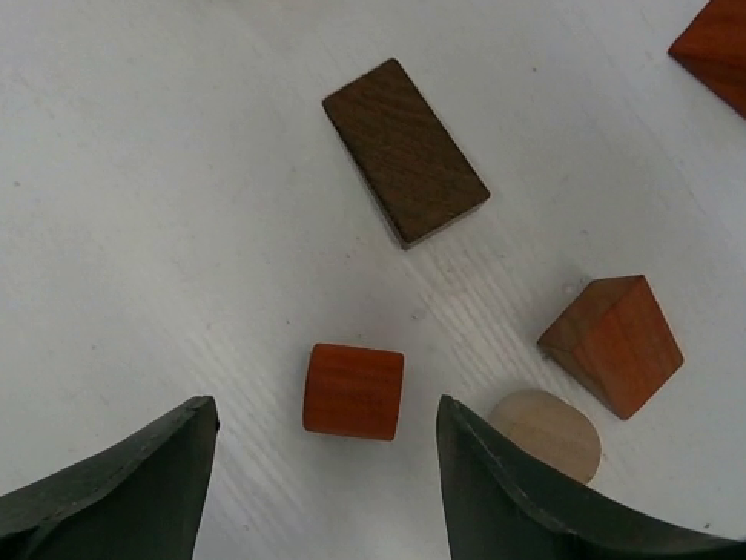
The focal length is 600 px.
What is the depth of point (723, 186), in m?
0.20
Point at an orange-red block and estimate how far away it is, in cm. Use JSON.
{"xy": [355, 384], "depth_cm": 18.8}
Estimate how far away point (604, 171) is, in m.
0.20
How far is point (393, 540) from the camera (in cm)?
21.7
